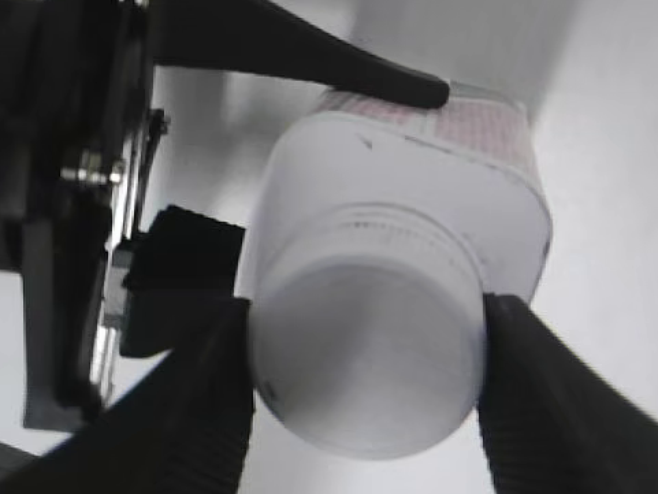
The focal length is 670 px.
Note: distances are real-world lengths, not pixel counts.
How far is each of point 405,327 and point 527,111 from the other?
121mm

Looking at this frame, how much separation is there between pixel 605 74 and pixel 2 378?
0.26 m

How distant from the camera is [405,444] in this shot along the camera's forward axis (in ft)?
0.37

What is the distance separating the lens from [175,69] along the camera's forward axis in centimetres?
22.4

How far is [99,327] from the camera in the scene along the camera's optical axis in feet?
0.60

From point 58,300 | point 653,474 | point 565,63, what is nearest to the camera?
point 653,474

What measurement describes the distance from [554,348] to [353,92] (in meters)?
0.08

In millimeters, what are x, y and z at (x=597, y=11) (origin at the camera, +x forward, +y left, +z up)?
(186, -77, 68)

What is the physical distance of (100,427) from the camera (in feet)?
0.27

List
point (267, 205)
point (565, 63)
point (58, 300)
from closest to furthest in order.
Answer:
1. point (267, 205)
2. point (58, 300)
3. point (565, 63)

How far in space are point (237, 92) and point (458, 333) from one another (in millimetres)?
144

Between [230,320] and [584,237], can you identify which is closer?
[230,320]

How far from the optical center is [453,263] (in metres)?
0.11

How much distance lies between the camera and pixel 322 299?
0.348 ft

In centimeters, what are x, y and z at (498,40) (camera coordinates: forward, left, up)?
(19.6, -5.1, 6.2)

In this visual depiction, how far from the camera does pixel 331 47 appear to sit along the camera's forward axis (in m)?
0.15

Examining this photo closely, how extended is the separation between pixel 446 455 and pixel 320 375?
17.6cm

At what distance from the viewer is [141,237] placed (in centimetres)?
18.0

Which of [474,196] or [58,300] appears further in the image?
[58,300]

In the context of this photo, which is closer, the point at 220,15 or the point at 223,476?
the point at 223,476

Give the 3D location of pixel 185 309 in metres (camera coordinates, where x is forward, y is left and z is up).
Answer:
(0.160, 0.033, -0.014)

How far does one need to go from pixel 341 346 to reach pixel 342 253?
0.050 ft

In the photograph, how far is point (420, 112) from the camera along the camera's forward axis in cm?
15.2
